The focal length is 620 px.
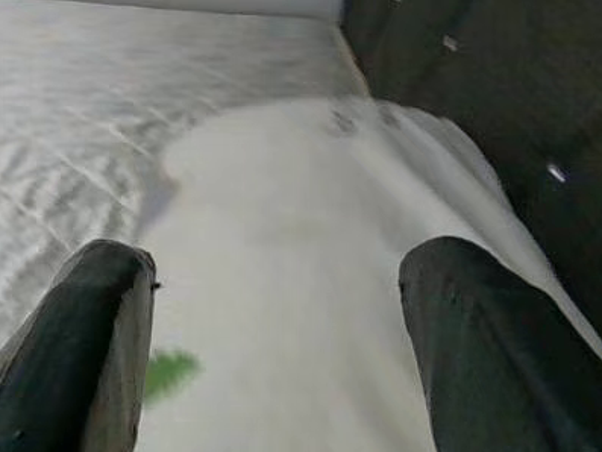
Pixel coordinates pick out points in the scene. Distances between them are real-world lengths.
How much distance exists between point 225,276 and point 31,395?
31.6 cm

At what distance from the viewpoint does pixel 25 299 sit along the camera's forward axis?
1.786ft

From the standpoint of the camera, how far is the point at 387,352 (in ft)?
1.04

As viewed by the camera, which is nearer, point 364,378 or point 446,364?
point 446,364

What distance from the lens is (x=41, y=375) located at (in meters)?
0.06

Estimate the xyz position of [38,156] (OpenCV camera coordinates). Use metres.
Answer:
(-0.331, -0.087, 0.750)

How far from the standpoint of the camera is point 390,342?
0.32 m

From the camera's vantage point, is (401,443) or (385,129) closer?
(401,443)

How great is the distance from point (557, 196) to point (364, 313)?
0.744 ft

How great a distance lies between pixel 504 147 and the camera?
573mm

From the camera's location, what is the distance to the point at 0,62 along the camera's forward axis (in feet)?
3.21

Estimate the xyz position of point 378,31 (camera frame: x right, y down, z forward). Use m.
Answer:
(0.124, -0.316, 1.019)

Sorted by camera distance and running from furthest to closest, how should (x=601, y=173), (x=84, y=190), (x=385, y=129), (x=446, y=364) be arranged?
(x=84, y=190)
(x=385, y=129)
(x=601, y=173)
(x=446, y=364)

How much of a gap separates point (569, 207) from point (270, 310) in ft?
0.82

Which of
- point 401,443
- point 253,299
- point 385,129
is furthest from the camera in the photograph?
point 385,129

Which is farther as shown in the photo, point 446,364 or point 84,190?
point 84,190

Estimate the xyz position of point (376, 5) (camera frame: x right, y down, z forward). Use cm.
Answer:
(12.4, -36.6, 104.3)

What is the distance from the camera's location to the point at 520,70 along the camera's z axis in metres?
0.55

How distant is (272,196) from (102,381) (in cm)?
37.5

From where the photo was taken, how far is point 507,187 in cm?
56.0

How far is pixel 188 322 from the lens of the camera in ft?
1.16

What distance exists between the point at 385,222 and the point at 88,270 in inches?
13.10
